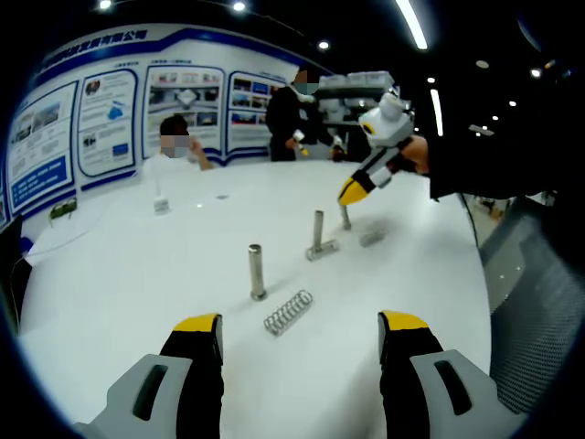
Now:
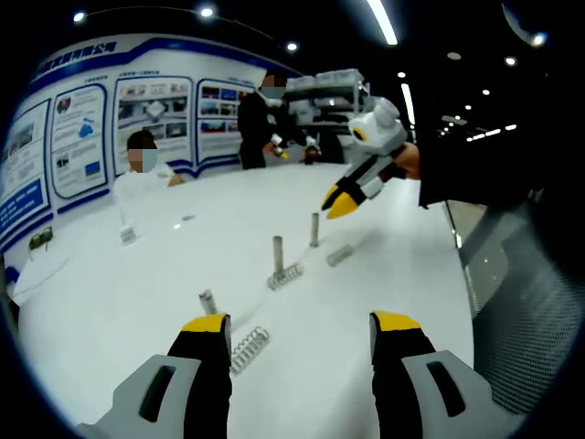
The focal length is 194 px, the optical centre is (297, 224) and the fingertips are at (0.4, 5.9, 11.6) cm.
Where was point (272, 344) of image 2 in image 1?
[313, 308]
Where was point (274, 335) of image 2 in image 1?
[314, 300]
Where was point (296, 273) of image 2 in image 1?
[332, 249]
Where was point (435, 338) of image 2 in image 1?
[448, 333]
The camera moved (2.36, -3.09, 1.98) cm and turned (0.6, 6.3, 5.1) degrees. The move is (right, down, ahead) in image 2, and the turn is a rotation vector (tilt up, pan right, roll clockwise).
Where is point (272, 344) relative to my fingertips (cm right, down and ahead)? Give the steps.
In image 1: (313, 308)
Lens distortion: too large to triangulate
Depth by eye ≈ 15.6 cm
Right of the camera ≈ -2.3 cm
Down from the camera ≈ 11.2 cm
From the fingertips = (right, down, depth) - fingertips = (-2.3, 11.2, 15.6) - (0.4, 5.9, 11.6) = (-2.7, 5.3, 4.0) cm
Is that point where the fingertips would close? no
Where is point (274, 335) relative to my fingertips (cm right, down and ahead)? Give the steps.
In image 1: (314, 300)
Lens distortion: too large to triangulate
Depth by eye ≈ 16.7 cm
Right of the camera ≈ -2.2 cm
Down from the camera ≈ 10.8 cm
From the fingertips = (right, down, depth) - fingertips = (-2.2, 10.8, 16.7) - (0.4, 5.9, 11.6) = (-2.6, 4.9, 5.1) cm
Is that point where the fingertips would close? no
